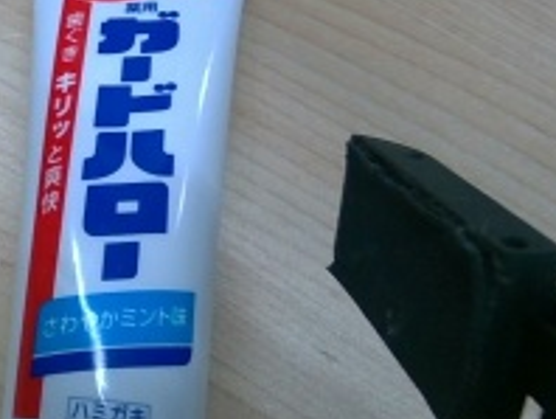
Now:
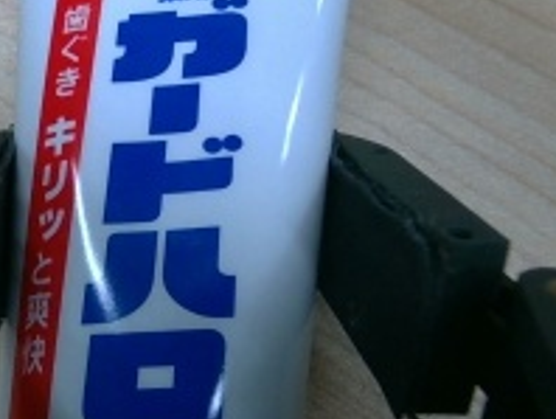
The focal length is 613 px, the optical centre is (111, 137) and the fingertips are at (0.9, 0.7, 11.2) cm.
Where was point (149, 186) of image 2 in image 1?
[122, 107]
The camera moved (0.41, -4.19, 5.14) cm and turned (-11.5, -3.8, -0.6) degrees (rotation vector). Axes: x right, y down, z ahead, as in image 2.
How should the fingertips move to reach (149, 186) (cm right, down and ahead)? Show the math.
Same point in image 1: (122, 107)
Lens distortion: small
Without the rotation = (122, 107) rotated by (11.5, 3.8, 0.6) degrees = (165, -19)
Shift in y = -19 - 186 = -205 px
Pixels from centre = -19 - 137 = -156 px
Depth = (focal length × move down - pixels from centre × move ahead) / shift = (613 × (-4.19) - (-156) × 5.14) / (-205) = (-2568.47 - (-801.84)) / (-205) = -1766.63 / (-205) = 8.6 cm
Right of the camera = (x - centre x) × depth / focal length = (149 - 111) × 8.6 / 613 = 0.5 cm
Down from the camera = (y - centre y) × depth / focal length = (186 - 137) × 8.6 / 613 = 0.7 cm
From the fingertips = (right, down, depth) - fingertips = (0.5, 0.7, 8.6) - (0.9, 0.7, 11.2) = (-0.4, 0.0, -2.6) cm
Is that point where the fingertips would close? yes
